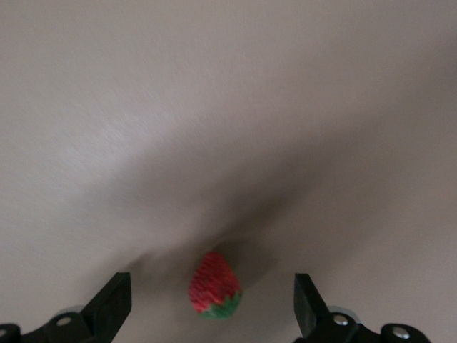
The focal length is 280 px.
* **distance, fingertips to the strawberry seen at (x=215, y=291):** 0.008 metres
